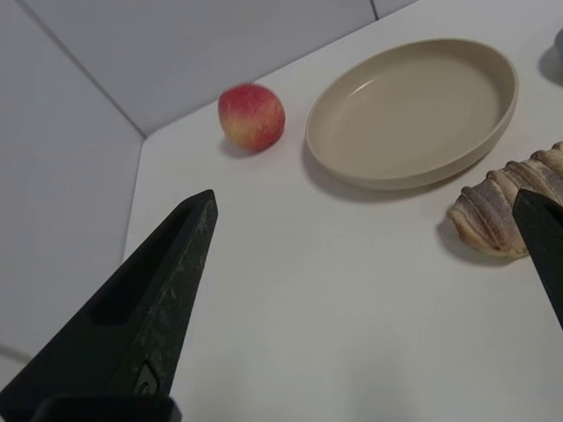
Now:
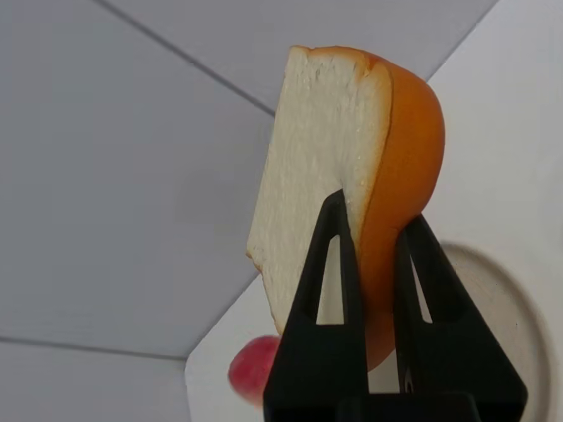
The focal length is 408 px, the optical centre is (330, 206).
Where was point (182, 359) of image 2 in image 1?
[144, 135]
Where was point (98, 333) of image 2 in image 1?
[90, 50]
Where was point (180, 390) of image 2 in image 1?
[135, 151]
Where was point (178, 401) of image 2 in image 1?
[130, 155]
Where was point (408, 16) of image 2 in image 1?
out of view
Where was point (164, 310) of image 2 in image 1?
[158, 65]
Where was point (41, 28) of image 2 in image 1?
out of view
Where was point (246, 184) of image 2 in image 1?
out of view
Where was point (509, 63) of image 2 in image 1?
out of view
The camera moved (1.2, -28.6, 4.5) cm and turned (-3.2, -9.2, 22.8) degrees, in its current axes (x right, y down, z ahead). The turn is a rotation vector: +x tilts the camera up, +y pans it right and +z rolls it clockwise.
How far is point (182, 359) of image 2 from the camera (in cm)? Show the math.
In image 1: (144, 135)
Lens distortion: small
Corrected for the turn = (144, 135) rotated by (3.2, 9.2, -22.8) degrees = (200, 178)
Parallax in y = 178 - 359 = -181 px
Pixels from centre = 178 - 206 = -28 px
Depth = (focal length * move down - pixels from centre * move ahead) / parallax = (408 * (-28.6) - (-28) * 4.5) / (-181) = (-11668.8 - (-126)) / (-181) = -11542.8 / (-181) = 63.8 cm
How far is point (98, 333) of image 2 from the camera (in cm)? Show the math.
In image 1: (90, 50)
Lens distortion: small
Corrected for the turn = (90, 50) rotated by (3.2, 9.2, -22.8) degrees = (125, 125)
Parallax in y = 125 - 333 = -208 px
Pixels from centre = 125 - 206 = -81 px
Depth = (focal length * move down - pixels from centre * move ahead) / parallax = (408 * (-28.6) - (-81) * 4.5) / (-208) = (-11668.8 - (-364.5)) / (-208) = -11304.3 / (-208) = 54.3 cm
